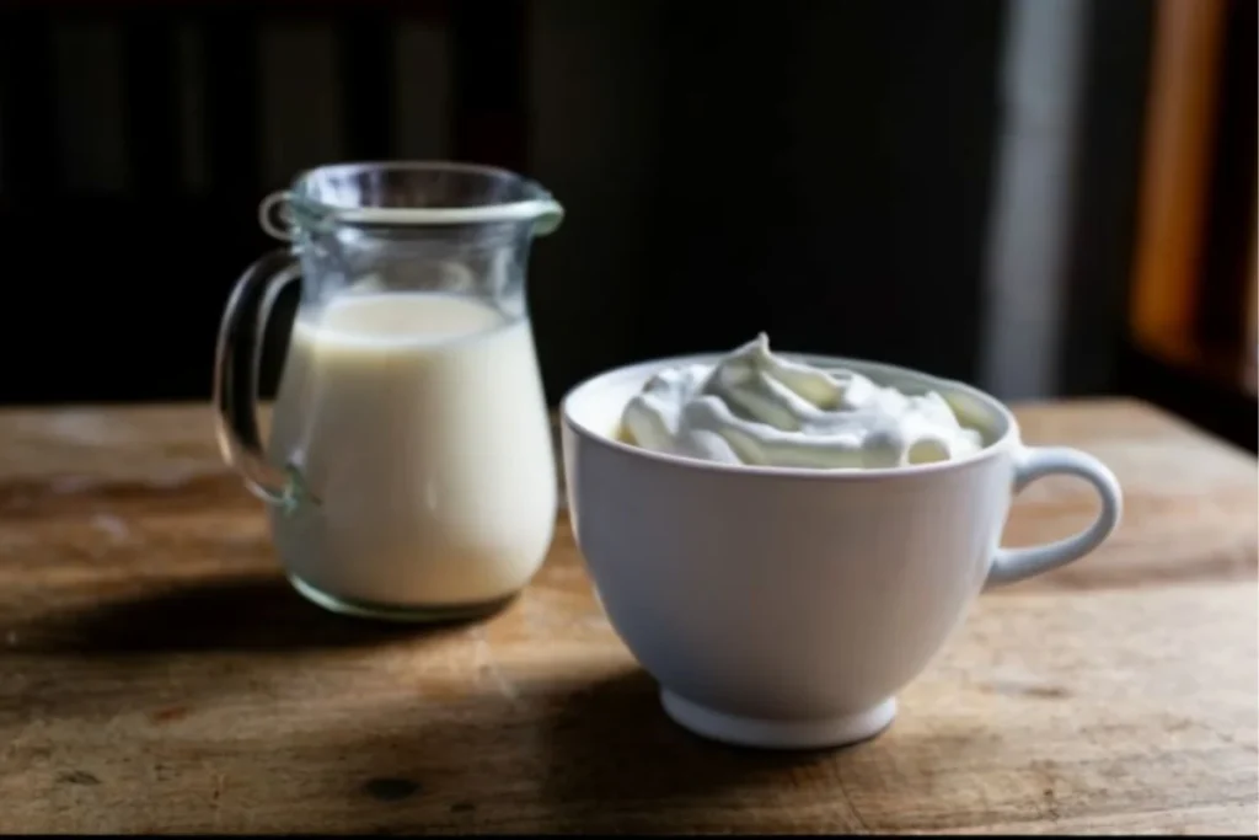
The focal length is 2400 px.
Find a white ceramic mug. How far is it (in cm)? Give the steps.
Position in the image: (801, 562)
Edge pixels: (593, 573), (1110, 531)
Size in pixels = sqrt((1110 - 593)^2 + (573 - 531)^2) = 519 px
Real size ≈ 12.3 cm
Depth = focal length * real size / size in pixels = 2400 * 12.3 / 519 = 56.9 cm
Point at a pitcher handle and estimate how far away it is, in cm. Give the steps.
Position in the image: (245, 376)
Edge pixels: (252, 492), (260, 258)
Size in pixels = sqrt((260 - 252)^2 + (492 - 258)^2) = 234 px
Real size ≈ 6.5 cm
Depth = focal length * real size / size in pixels = 2400 * 6.5 / 234 = 66.7 cm
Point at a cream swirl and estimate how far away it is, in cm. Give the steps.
Position in the image: (792, 416)
Edge pixels: (628, 404), (979, 433)
Size in pixels = sqrt((979 - 628)^2 + (433 - 404)^2) = 352 px
Real size ≈ 8.5 cm
Depth = focal length * real size / size in pixels = 2400 * 8.5 / 352 = 58.0 cm
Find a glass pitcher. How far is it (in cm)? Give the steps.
Position in the image: (400, 389)
Edge pixels: (387, 166), (407, 620)
Size in pixels = sqrt((407 - 387)^2 + (620 - 166)^2) = 454 px
Real size ≈ 12.3 cm
Depth = focal length * real size / size in pixels = 2400 * 12.3 / 454 = 65.0 cm
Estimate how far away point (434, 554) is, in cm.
64.2
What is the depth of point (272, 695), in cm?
60.6
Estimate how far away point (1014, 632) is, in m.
0.656
